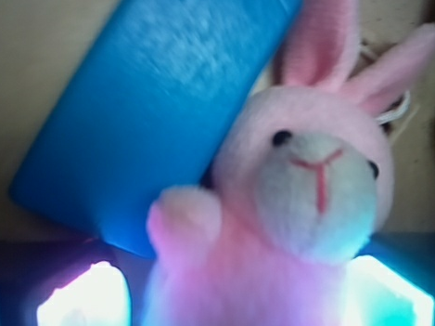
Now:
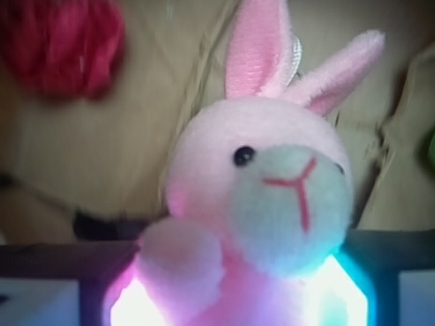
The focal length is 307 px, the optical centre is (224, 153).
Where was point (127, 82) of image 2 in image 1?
out of view
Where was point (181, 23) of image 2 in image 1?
out of view
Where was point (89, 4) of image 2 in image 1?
out of view
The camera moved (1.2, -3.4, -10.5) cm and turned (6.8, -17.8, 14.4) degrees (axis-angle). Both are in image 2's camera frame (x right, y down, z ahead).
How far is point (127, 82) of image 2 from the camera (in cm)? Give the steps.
Match in image 1: out of view, so can't triangulate
Estimated depth ≈ 16.2 cm
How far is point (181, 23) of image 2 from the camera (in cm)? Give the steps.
Match in image 1: out of view, so can't triangulate
Estimated depth ≈ 16.3 cm
